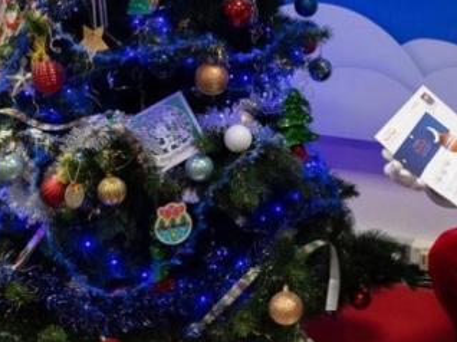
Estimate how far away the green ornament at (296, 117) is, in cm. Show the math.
Opposite edges: (290, 89), (302, 145)
True size ≈ 16.4 cm
Size in pixels = √((302 - 290)² + (145 - 89)²) = 57 px
Focal length ≈ 790 px
Depth = focal length · true size / size in pixels = 790 · 16.4 / 57 = 227.3 cm
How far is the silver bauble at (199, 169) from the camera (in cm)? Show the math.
Opposite edges: (184, 168), (214, 168)
True size ≈ 7.5 cm
Size in pixels = 214 - 184 = 30 px
Depth = focal length · true size / size in pixels = 790 · 7.5 / 30 = 197.5 cm
